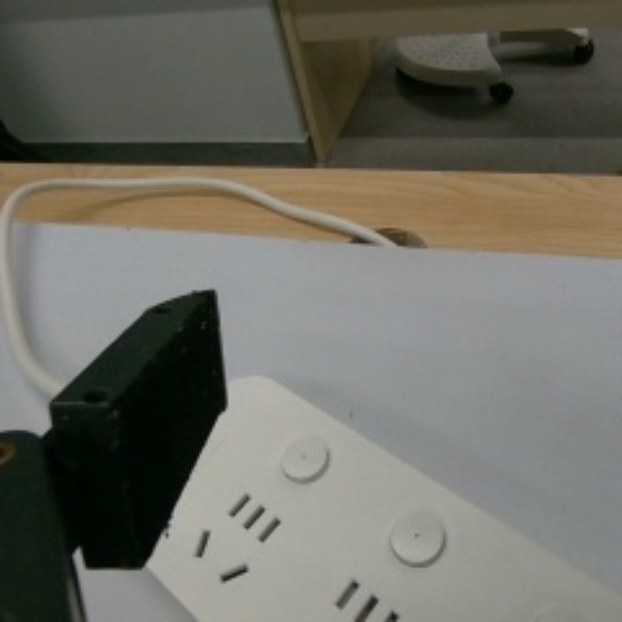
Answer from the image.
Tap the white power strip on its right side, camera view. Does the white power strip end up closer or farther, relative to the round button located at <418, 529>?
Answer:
farther
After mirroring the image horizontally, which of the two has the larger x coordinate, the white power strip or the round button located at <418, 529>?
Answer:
the white power strip
